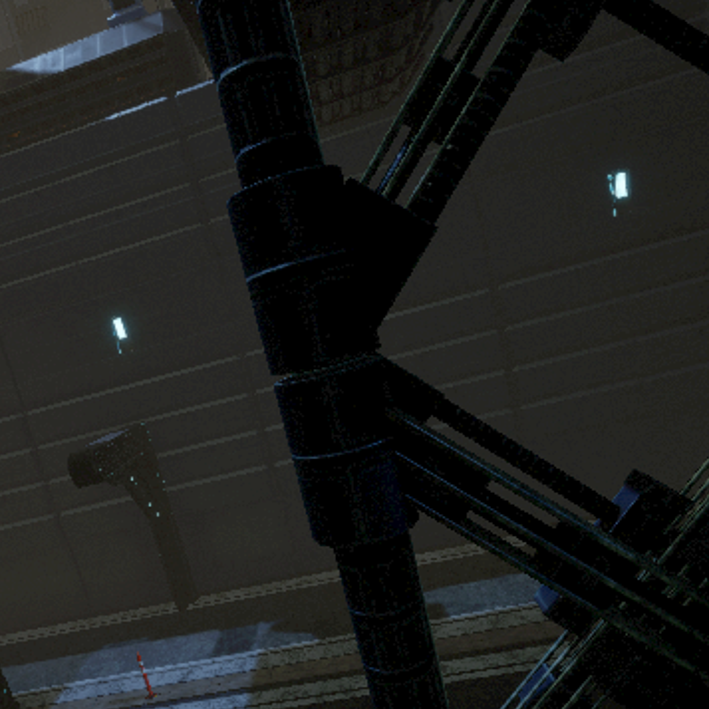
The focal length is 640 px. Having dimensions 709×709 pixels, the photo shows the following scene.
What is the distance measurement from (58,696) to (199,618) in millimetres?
3707

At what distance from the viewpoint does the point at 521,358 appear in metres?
15.6

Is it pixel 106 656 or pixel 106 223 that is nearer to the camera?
pixel 106 656

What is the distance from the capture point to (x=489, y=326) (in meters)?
15.6

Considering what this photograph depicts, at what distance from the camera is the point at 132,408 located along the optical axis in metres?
15.4

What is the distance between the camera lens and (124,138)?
15.1 meters

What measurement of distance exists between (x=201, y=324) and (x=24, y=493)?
21.7 feet

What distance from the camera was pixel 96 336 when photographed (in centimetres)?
1551

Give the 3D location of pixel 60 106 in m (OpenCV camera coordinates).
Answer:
(-7.07, -5.83, 15.44)

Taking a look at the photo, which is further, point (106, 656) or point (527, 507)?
point (527, 507)

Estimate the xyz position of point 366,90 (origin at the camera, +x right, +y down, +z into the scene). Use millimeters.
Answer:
(81, -4788, 13098)

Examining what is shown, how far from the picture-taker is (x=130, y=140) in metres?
15.1

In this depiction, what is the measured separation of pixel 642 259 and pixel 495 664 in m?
9.47

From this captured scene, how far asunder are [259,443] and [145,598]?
5490 mm

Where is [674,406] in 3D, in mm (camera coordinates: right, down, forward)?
(7070, 1336, 15740)

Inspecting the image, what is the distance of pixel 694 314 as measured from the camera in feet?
51.2

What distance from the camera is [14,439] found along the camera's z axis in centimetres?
1538

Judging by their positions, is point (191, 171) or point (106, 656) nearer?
point (106, 656)

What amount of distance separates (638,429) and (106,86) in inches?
582

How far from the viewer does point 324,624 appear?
42.4 feet

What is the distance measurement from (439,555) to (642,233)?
332 inches
